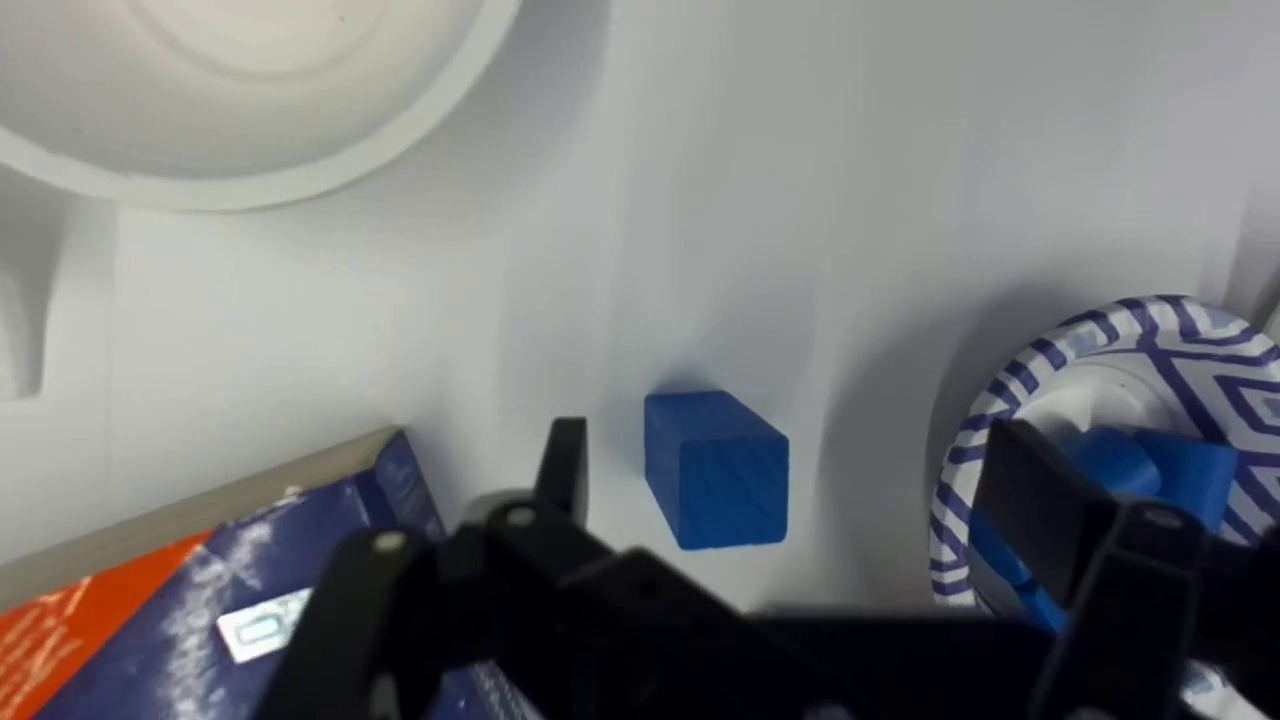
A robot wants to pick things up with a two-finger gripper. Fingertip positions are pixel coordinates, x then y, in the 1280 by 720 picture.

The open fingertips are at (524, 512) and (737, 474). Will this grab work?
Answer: No

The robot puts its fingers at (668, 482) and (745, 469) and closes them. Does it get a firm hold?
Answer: No

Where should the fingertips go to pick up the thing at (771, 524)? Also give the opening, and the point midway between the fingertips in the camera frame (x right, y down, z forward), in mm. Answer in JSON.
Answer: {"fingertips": [[586, 469], [822, 471]], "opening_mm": 76, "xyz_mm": [19, 34, 232]}

